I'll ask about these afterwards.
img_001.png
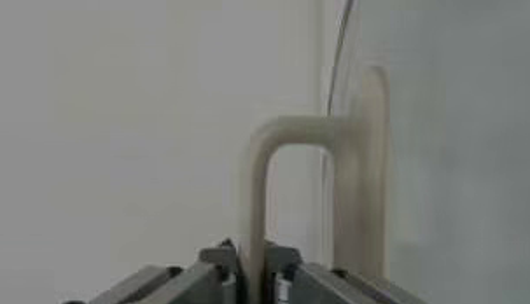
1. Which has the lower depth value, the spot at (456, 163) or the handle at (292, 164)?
The spot at (456, 163).
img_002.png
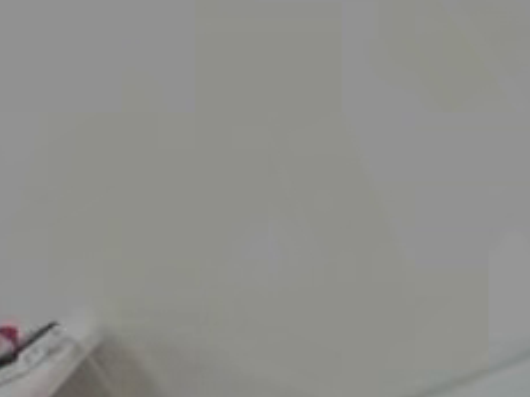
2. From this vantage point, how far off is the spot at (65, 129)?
About 29.0 inches.
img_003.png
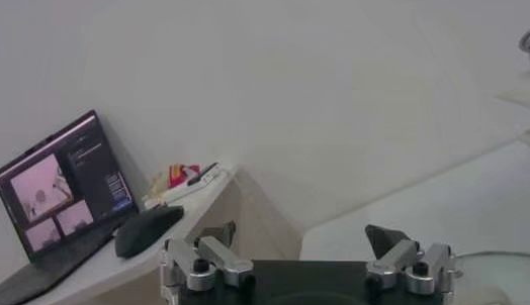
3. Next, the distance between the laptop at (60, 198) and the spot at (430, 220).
About 31.4 inches.
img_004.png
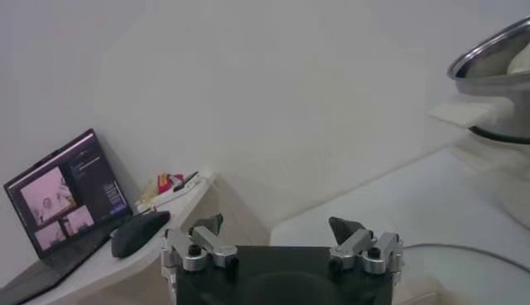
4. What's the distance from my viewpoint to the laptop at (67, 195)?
About 29.1 inches.
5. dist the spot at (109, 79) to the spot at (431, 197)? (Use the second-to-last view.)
About 27.4 inches.
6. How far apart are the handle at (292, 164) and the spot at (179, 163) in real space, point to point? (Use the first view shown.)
About 4.5 inches.
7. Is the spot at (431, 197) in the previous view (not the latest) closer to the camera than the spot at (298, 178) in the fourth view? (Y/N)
Y.
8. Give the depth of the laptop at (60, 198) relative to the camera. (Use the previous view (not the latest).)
About 31.9 inches.
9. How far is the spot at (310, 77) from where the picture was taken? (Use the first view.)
About 22.7 inches.
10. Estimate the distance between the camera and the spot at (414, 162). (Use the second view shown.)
About 27.2 inches.
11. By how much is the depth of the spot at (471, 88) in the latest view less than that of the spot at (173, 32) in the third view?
14.9 inches.
